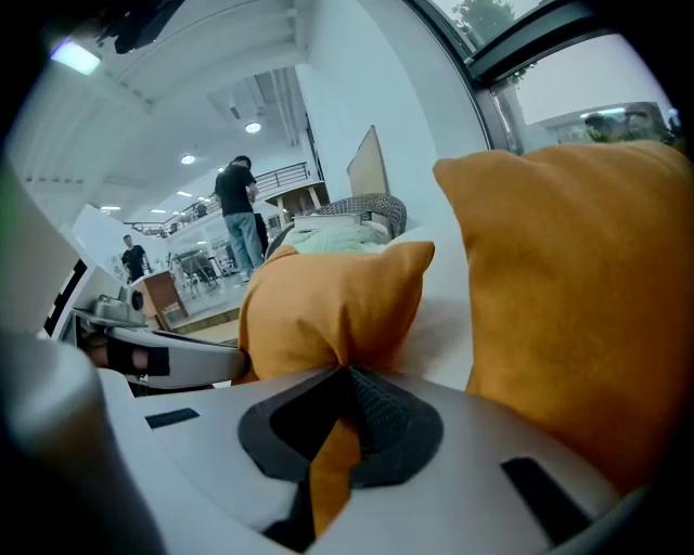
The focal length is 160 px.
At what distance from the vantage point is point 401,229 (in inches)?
15.87

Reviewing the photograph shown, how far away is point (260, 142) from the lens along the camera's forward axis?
4558 mm

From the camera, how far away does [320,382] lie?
0.08m

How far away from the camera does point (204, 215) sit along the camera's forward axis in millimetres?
4996

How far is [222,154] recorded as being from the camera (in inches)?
164.77

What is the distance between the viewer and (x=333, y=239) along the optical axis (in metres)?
0.34

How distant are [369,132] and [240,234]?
1616mm

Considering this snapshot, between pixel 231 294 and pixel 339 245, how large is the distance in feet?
5.85

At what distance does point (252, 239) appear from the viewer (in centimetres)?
159.4

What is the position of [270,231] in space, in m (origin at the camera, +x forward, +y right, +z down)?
(2.957, -1.473, -0.993)

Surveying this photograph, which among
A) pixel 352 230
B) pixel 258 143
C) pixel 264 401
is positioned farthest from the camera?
pixel 258 143

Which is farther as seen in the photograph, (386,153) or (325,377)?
(386,153)

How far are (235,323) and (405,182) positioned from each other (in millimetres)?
1447

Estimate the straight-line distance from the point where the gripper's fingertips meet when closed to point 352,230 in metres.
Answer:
0.30

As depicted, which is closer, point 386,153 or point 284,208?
point 386,153

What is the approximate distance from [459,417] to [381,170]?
33.07 inches

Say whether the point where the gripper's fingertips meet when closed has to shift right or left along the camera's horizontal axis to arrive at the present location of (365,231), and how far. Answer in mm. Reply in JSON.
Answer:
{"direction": "right", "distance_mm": 59}

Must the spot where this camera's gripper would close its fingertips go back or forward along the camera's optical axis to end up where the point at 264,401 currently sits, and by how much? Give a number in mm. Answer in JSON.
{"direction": "back", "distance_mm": 52}

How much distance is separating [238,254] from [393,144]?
1.83m

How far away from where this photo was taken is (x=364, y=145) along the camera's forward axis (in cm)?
71.6

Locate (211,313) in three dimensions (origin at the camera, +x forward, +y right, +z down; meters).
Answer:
(1.221, -1.209, 0.286)

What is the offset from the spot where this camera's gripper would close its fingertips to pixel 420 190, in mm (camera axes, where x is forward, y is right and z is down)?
(359, 249, -353)

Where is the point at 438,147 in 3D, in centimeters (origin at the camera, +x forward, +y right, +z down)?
(32.3, 24.3, -35.3)

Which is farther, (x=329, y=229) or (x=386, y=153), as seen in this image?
(x=386, y=153)

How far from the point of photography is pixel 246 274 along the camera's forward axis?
68.64 inches

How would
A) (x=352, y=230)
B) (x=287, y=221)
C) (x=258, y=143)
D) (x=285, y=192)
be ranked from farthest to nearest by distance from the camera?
1. (x=258, y=143)
2. (x=287, y=221)
3. (x=285, y=192)
4. (x=352, y=230)

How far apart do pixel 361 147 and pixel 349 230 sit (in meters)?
0.77
